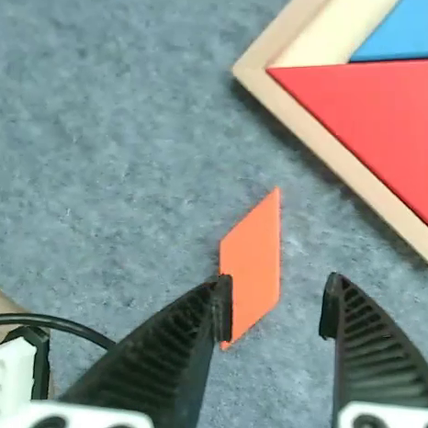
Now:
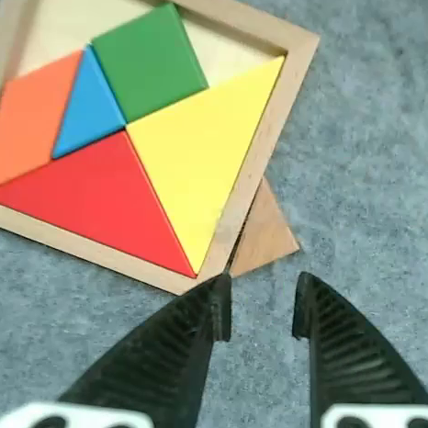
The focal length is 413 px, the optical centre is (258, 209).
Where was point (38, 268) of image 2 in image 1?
[277, 172]
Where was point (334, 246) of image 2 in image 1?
out of view
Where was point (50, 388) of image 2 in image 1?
hidden
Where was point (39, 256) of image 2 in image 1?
[284, 160]
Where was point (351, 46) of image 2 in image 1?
out of view
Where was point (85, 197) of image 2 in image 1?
[374, 118]
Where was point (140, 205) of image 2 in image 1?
[424, 147]
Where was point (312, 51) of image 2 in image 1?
out of view
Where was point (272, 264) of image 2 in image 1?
out of view
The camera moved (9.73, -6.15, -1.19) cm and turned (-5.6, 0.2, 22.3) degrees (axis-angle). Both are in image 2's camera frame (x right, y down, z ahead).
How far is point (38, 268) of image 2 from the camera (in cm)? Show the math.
In image 1: (277, 172)
Lens distortion: small
Corrected for the turn = (277, 172) rotated by (5.6, -0.2, -22.3) degrees = (252, 128)
Disparity in x = 252 − 38 = 214 px
Pixels from centre = 252 − 258 = -6 px
Depth = (focal length × move right − pixels from centre × move ahead) / disparity = (413 × 9.73 − (-6) × (-1.19)) / 214 = (4018.49 − 7.14) / 214 = 4011.35 / 214 = 18.7 cm
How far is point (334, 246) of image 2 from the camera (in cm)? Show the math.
In image 1: out of view, so can't triangulate
Depth ≈ 18.2 cm
